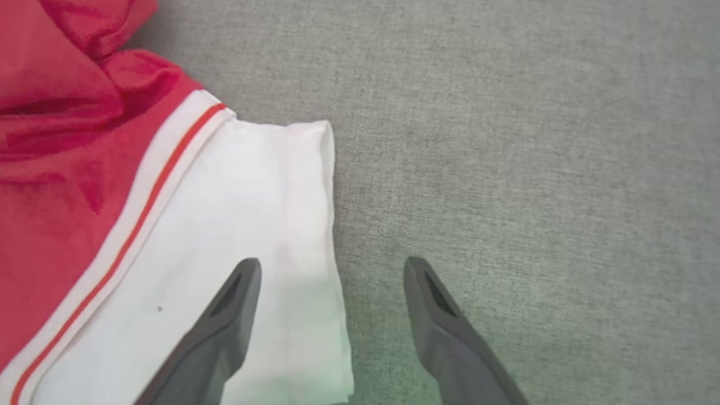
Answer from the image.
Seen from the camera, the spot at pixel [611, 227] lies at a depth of 5.6 in.
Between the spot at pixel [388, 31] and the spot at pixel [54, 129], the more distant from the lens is the spot at pixel [388, 31].
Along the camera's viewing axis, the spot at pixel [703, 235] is 5.6 in out.
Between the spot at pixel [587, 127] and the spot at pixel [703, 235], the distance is 2.3 in.
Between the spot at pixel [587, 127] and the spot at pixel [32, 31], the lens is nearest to the spot at pixel [32, 31].
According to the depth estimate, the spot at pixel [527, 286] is 5.4 in from the camera.
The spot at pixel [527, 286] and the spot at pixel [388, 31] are 4.9 in apart.
